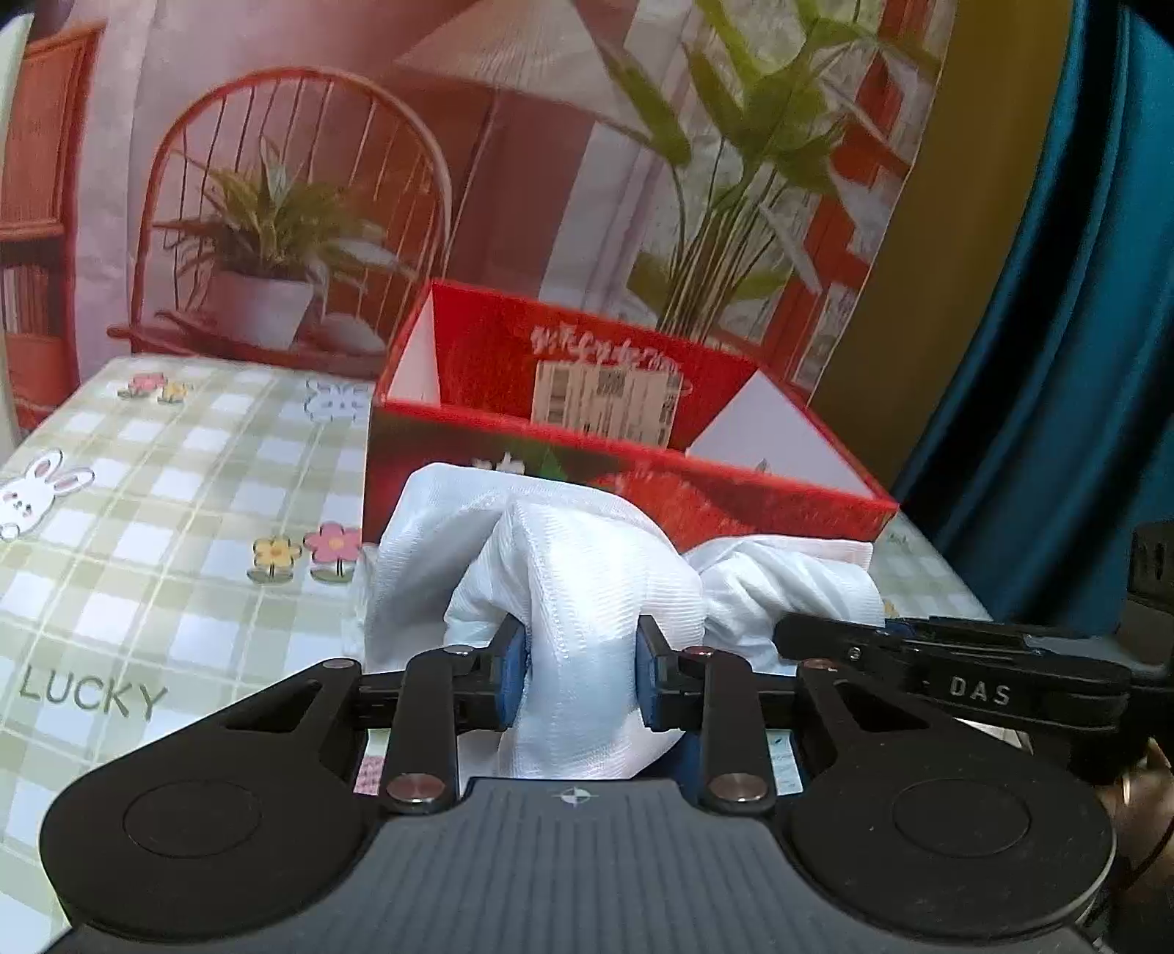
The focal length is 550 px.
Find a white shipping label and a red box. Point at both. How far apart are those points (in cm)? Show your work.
White shipping label: at (617, 402), depth ≈ 47.9 cm
Red box: at (776, 452), depth ≈ 41.5 cm
Gap in the image plane ≈ 13.1 cm
Depth gap = 47.9 - 41.5 = 6.4 cm
Straight-line distance = √(gap in the image plane² + depth gap²) = √(13.1² + 6.4²) = 14.6 cm
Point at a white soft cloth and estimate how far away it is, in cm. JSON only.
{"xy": [577, 710], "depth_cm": 13.2}
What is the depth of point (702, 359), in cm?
46.9
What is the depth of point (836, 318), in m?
0.63
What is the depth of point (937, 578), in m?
0.51
